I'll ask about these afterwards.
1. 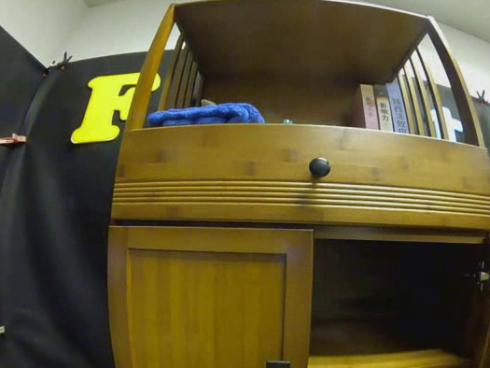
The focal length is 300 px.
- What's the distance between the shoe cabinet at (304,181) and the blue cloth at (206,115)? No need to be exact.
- 209mm
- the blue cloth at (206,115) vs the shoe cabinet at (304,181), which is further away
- The blue cloth
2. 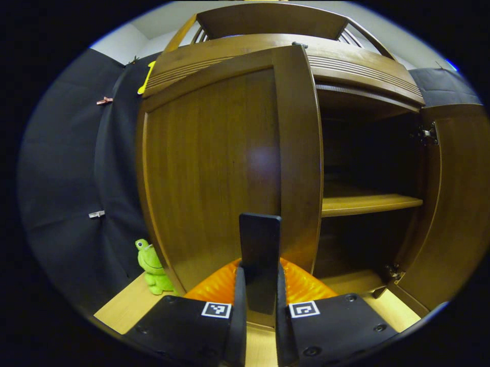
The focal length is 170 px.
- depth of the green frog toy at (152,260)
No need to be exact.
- 378mm
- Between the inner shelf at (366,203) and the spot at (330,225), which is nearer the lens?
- The inner shelf at (366,203)
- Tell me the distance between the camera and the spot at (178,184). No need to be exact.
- 196mm
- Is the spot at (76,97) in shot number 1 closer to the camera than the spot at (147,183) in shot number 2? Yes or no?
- No
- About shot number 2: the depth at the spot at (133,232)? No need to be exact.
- 732mm
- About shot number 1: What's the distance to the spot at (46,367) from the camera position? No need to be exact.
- 671mm
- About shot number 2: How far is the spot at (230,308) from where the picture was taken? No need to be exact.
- 62mm
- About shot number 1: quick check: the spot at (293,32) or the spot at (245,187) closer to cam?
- The spot at (245,187)
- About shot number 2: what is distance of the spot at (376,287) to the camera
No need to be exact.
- 236mm
